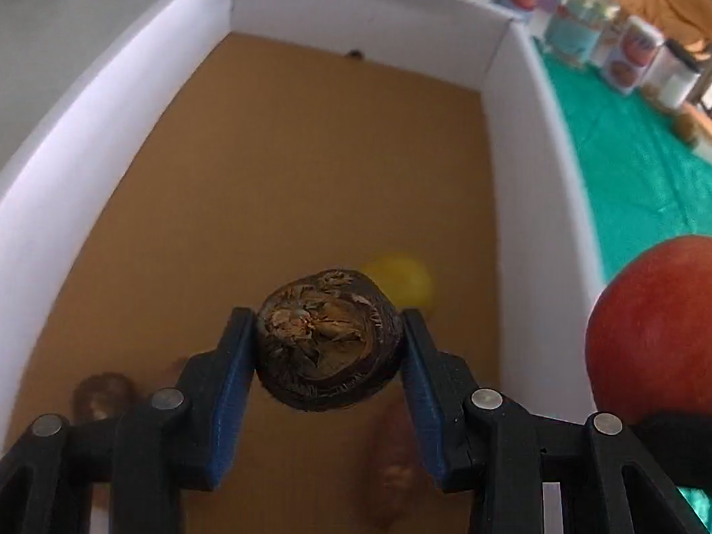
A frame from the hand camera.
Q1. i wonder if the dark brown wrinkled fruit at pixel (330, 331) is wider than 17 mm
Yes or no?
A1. Yes

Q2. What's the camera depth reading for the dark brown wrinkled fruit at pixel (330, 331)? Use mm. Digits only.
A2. 101

